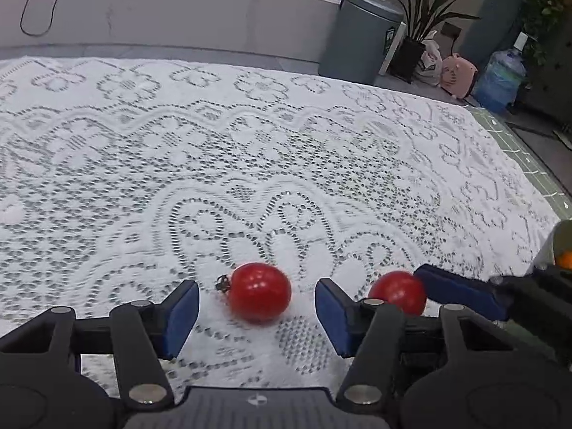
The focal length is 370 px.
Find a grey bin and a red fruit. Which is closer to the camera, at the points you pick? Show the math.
Grey bin: pixel (367, 21), depth ≈ 124.3 cm
Red fruit: pixel (258, 292), depth ≈ 17.6 cm
Compare the depths: 17.6 < 124.3
Closer to the camera: red fruit
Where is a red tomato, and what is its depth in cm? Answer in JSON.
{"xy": [400, 289], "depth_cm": 16.5}
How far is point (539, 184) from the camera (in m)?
0.440
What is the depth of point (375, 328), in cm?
8.7
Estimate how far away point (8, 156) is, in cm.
22.2
